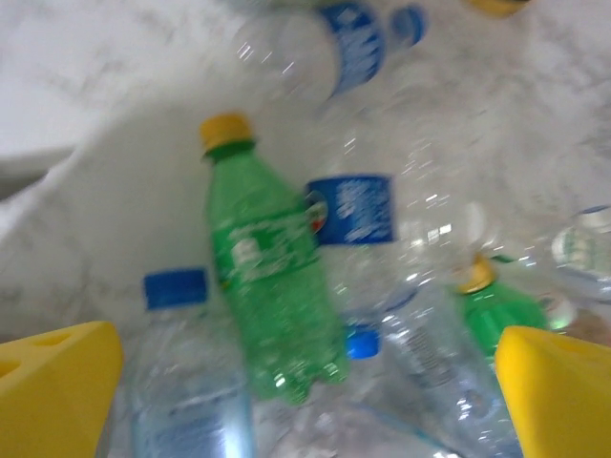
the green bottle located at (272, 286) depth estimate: 18.8 cm.
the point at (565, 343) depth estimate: 8.1 cm.
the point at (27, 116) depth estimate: 20.0 cm.
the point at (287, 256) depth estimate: 19.0 cm.
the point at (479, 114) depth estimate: 35.6 cm.
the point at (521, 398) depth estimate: 8.5 cm.
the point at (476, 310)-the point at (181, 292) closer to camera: The point at (181, 292).
